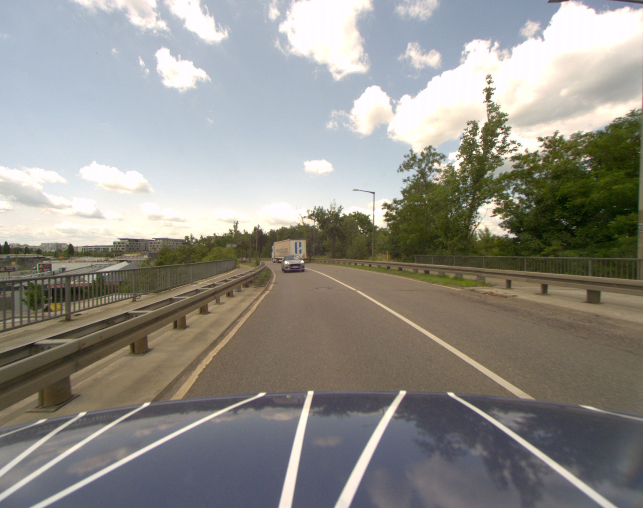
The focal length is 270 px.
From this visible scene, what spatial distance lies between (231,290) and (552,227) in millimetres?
16615

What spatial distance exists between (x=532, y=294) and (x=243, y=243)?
52871 millimetres

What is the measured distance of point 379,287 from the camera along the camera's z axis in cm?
1243

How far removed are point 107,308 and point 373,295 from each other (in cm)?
818

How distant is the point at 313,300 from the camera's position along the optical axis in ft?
31.2

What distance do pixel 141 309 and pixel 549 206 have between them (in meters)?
18.8

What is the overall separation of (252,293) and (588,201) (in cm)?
1455

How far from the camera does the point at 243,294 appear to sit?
10613 mm

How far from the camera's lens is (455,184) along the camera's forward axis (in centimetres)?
1630

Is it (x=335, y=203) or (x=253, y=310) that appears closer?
(x=253, y=310)

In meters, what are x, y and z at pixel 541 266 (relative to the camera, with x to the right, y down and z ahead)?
(10.46, 0.61, 13.46)

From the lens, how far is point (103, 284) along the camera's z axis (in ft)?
22.1

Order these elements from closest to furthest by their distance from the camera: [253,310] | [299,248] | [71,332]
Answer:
[71,332], [253,310], [299,248]

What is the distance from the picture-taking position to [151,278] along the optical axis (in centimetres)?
909

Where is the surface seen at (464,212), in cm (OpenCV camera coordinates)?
(788, -230, 1546)

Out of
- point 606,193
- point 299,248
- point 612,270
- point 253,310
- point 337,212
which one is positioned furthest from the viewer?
point 299,248

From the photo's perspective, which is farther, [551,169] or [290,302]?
[551,169]

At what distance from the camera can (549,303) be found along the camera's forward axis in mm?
7460

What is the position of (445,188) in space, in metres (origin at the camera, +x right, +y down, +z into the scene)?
(7.44, -3.95, 16.84)

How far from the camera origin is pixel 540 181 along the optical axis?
18087 mm

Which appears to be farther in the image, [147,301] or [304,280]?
[304,280]

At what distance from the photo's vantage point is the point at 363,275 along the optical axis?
60.6 feet

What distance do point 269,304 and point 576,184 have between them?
1587cm
